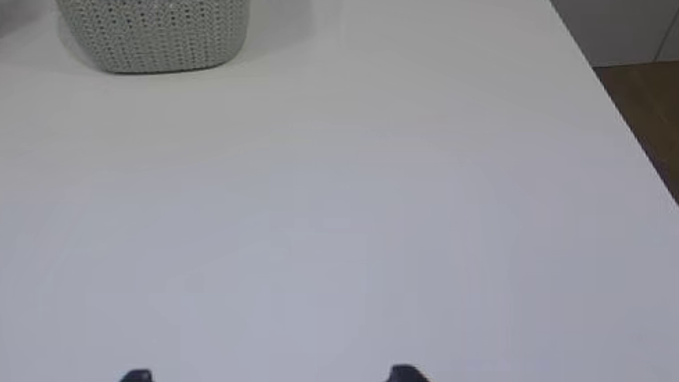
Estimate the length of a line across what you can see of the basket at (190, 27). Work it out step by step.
Real size ≈ 13.7 cm
Edge pixels: (59, 5), (249, 5)
Apparent size = 249 − 59 = 190 px
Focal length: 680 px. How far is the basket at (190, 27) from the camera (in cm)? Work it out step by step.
Depth = focal length × real size ÷ apparent size = 680 × 13.7 ÷ 190 = 49.0 cm
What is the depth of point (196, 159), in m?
0.478
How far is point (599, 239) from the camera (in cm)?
41.7
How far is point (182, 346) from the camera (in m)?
0.383
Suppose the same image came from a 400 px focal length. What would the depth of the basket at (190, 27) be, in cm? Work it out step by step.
Depth = focal length × real size ÷ apparent size = 400 × 13.7 ÷ 190 = 28.8 cm
